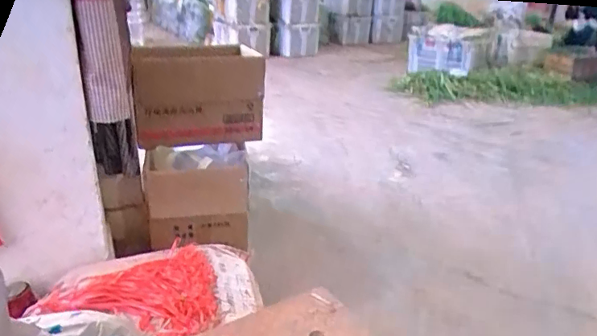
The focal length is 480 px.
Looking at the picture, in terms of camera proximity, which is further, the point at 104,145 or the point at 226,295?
the point at 104,145

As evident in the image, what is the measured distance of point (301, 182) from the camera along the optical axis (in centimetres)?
207.5

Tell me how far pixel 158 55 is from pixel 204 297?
31.78 inches

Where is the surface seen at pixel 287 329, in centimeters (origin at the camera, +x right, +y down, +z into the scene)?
(-1.8, 27.4, 80.7)

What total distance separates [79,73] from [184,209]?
54.9cm

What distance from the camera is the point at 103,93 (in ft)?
3.365

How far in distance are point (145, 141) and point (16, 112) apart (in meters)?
0.499

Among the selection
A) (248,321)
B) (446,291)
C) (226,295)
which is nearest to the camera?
(248,321)

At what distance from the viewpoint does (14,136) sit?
1014 mm

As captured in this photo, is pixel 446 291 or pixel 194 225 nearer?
pixel 446 291

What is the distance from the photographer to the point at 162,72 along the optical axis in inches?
56.88

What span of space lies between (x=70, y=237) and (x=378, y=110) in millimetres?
2037

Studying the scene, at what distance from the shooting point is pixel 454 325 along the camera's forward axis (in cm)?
129.0

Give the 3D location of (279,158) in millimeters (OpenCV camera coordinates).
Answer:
(-86, -42, 2160)

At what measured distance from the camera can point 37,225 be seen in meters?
1.078

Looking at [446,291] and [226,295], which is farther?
[446,291]

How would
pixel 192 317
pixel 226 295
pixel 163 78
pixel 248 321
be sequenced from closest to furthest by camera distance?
1. pixel 248 321
2. pixel 192 317
3. pixel 226 295
4. pixel 163 78

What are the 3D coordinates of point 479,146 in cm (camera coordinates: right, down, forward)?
(101.4, -11.9, 266.5)

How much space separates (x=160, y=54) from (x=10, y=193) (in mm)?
611

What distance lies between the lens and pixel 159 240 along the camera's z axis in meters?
1.471

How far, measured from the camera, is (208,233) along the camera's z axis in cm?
145.8

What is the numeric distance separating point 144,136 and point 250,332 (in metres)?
0.865

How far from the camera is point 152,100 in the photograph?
1.451 metres
